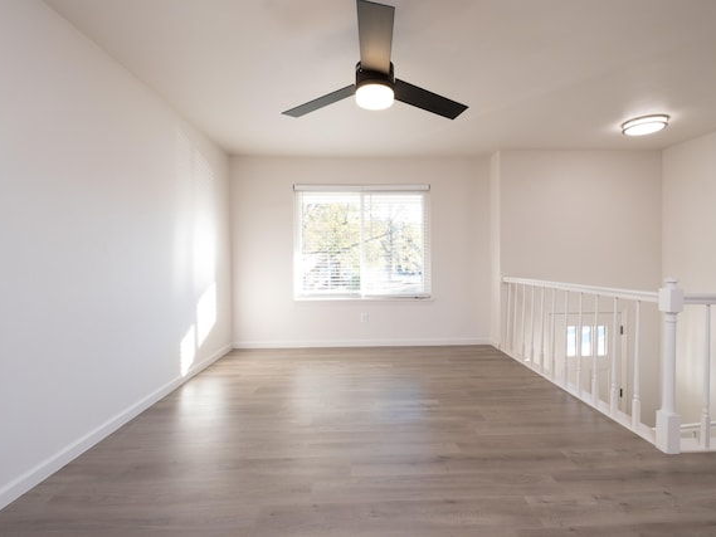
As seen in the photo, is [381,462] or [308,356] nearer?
[381,462]

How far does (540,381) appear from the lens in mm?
2998

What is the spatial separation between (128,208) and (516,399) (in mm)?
3158

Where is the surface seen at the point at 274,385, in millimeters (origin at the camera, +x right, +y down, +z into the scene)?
(-724, 1029, 3035)

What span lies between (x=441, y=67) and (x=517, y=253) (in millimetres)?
2515

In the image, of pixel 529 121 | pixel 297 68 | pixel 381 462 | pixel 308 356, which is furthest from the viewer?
pixel 308 356

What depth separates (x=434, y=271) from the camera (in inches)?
168

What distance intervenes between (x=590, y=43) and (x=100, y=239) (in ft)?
10.5

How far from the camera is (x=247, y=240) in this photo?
14.1 ft

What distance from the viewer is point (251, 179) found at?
14.0 ft

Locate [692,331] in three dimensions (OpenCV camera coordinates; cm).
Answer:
(366, 69, 360)

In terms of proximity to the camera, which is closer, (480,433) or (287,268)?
(480,433)

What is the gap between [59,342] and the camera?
1.85 m

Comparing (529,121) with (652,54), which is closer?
(652,54)

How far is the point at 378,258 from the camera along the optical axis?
14.0 feet

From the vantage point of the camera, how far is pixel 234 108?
2.94m

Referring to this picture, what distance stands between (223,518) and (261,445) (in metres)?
0.58

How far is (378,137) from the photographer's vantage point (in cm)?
360

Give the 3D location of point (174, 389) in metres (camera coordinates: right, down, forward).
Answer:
(-1.56, 1.03, 2.97)

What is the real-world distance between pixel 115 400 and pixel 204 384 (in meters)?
0.90

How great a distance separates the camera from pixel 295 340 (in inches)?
170

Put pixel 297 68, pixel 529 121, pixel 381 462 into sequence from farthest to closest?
1. pixel 529 121
2. pixel 297 68
3. pixel 381 462

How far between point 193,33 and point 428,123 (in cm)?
203
